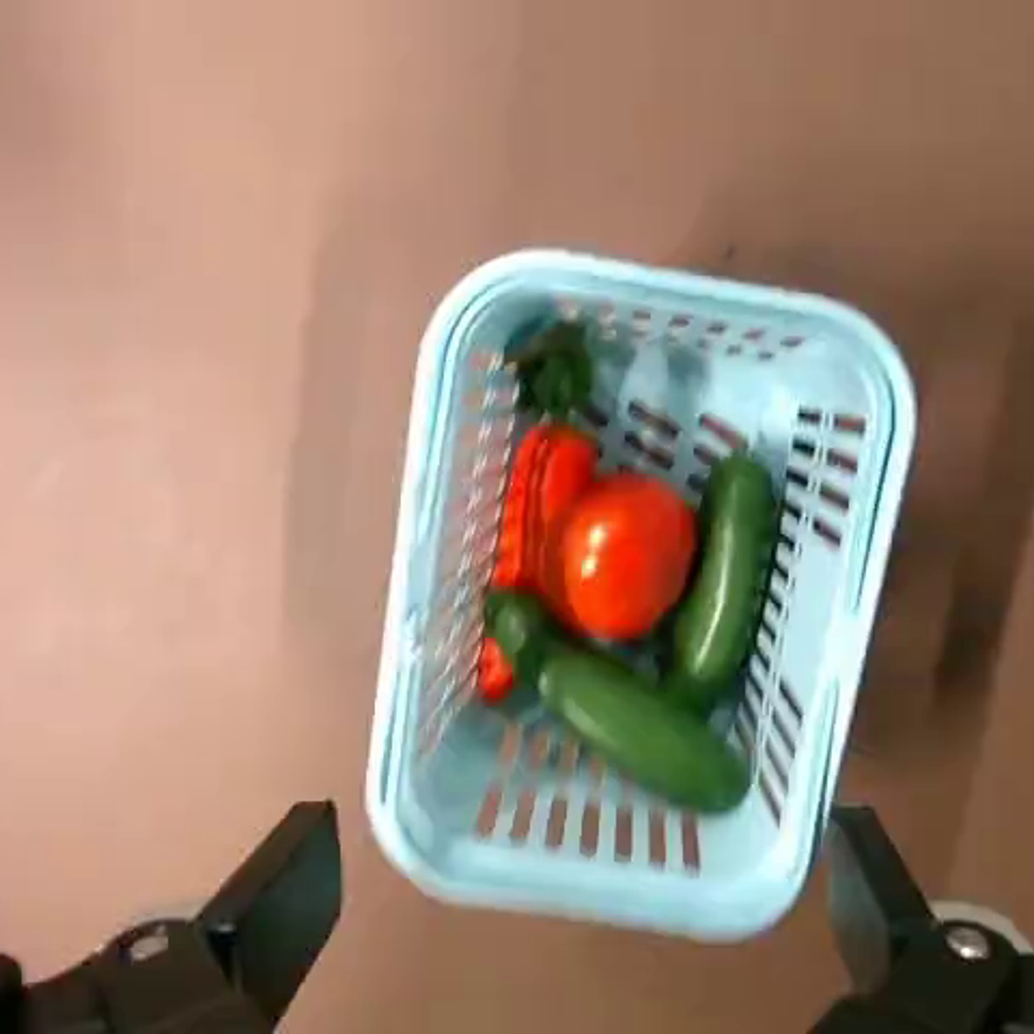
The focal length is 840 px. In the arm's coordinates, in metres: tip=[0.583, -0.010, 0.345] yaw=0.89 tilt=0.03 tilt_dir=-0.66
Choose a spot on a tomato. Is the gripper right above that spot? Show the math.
Tomato: pixel (627, 554)
Spot straight below the gripper: (620, 550)
Offset right in the picture: about 0.003 m
Offset up in the picture: about -0.002 m
Picture right, in the arm's axes = (cos(yaw), sin(yaw)) = (cos(0.89), sin(0.89)) = (0.629, 0.777)
Picture up, in the arm's axes = (-sin(yaw), cos(yaw)) = (-0.777, 0.629)
Move = offset right * picture right + offset up * picture up = 0.003 * (0.629, 0.777) + (-0.002) * (-0.777, 0.629) = (0.003, 0.001) m
Target = tip + move = (0.583, -0.010) + (0.003, 0.001) = (0.586, -0.009) m
Length of the move = sqrt(0.003^2 + 0.001^2) = 0.003 m
Lined up (within 0.02 m)? 0.003 < 0.02, so yes
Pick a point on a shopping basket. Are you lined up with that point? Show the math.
Shopping basket: pixel (446, 464)
Spot straight below the gripper: (620, 550)
Offset right in the picture: about -0.070 m
Offset up in the picture: about 0.050 m
Picture right, in the arm's axes = (cos(yaw), sin(yaw)) = (cos(0.89), sin(0.89)) = (0.629, 0.777)
Picture up, in the arm's axes = (-sin(yaw), cos(yaw)) = (-0.777, 0.629)
Move = offset right * picture right + offset up * picture up = -0.070 * (0.629, 0.777) + 0.050 * (-0.777, 0.629) = (-0.083, -0.023) m
Target = tip + move = (0.583, -0.010) + (-0.083, -0.023) = (0.500, -0.033) m
Length of the move = sqrt((-0.083)^2 + (-0.023)^2) = 0.086 m
Lined up (within 0.02 m)? 0.086 >= 0.02, so no
